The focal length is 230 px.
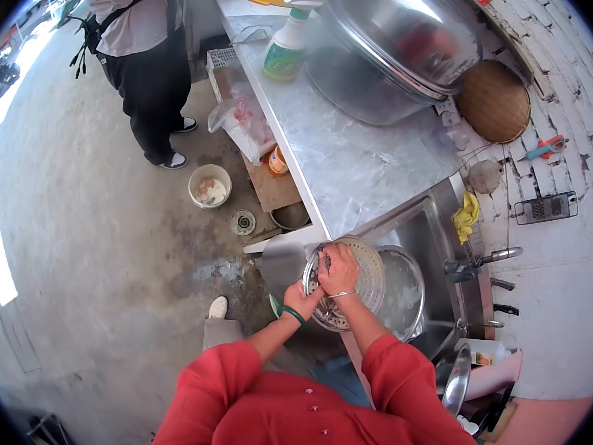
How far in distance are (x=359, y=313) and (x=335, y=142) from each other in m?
0.34

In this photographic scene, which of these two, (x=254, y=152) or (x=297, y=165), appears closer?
(x=297, y=165)

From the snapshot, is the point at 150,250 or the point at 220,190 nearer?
the point at 150,250

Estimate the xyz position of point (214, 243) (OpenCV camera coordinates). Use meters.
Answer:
(-0.448, 0.116, 1.181)

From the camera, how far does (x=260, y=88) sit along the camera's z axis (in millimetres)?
383

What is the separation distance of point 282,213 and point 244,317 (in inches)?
24.44

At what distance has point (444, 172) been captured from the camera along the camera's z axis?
55.5 centimetres

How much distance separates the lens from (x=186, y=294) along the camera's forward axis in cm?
107.5

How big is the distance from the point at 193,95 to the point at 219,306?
51.06 inches

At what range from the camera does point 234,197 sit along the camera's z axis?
4.142 ft

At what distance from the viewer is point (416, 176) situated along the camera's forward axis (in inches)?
19.32

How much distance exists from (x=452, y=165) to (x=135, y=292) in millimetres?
1485

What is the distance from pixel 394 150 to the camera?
473 millimetres

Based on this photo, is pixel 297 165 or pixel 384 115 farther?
pixel 384 115

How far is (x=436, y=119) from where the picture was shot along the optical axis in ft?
1.95

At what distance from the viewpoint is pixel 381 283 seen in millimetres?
563

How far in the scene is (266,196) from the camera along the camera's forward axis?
35.55 inches

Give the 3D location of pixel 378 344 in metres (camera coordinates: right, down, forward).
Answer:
(0.150, 0.225, 0.357)

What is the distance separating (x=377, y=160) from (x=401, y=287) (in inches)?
19.73

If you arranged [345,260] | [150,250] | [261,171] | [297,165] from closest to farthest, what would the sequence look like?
[297,165], [345,260], [261,171], [150,250]

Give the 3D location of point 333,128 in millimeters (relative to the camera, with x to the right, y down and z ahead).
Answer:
(73, -183, 415)

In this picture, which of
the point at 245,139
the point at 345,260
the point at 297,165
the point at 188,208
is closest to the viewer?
the point at 297,165

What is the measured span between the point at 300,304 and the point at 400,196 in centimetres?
30.9
